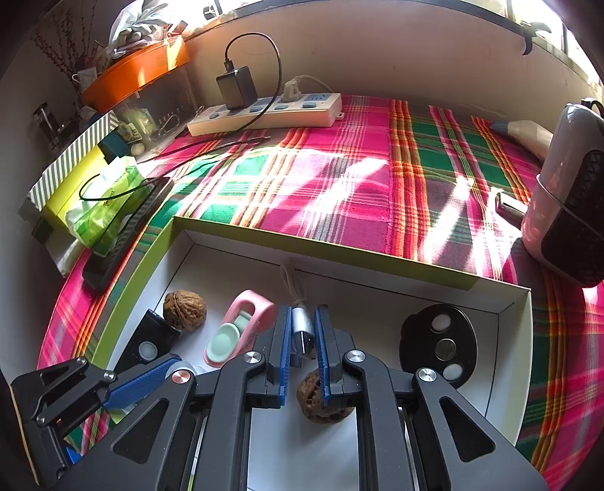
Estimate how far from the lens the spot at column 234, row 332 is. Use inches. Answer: approx. 4in
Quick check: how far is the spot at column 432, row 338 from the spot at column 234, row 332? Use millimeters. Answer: approx. 99mm
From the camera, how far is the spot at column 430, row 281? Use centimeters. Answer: approx. 11cm
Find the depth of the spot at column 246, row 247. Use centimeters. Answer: approx. 15cm
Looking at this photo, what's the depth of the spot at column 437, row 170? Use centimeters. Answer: approx. 19cm
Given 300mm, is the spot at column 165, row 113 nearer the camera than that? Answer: no
